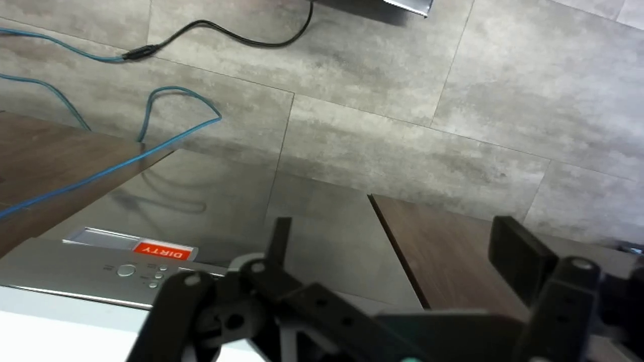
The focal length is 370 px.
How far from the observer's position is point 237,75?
107.3 cm

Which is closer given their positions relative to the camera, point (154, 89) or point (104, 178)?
point (104, 178)

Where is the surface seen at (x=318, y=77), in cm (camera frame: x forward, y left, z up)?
(108.3, 1.6, 31.1)

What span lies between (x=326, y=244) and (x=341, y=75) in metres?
0.569

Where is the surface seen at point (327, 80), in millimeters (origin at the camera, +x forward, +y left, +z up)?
(1085, -9, 305)

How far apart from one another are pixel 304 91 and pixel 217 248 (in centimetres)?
63.0

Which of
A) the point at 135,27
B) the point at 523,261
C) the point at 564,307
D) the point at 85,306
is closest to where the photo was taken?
the point at 564,307

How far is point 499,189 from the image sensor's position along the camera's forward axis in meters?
1.219

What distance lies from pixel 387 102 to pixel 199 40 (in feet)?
1.866

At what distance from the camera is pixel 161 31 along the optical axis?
3.375ft

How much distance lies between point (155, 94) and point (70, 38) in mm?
260

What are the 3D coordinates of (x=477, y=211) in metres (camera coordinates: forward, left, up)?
(1.244, -0.516, -0.095)

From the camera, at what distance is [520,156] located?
1184 millimetres

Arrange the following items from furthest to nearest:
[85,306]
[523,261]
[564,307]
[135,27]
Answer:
[135,27], [85,306], [523,261], [564,307]

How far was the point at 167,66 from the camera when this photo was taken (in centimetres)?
106.0

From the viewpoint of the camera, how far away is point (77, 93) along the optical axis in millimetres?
1076

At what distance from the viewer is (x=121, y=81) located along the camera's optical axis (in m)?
1.069

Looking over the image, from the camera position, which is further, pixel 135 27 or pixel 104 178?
pixel 135 27

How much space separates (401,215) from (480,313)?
917mm

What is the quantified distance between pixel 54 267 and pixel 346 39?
882mm

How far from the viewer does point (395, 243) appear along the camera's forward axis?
0.808 m

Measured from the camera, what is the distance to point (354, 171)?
1.181 m

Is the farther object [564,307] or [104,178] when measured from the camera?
[104,178]
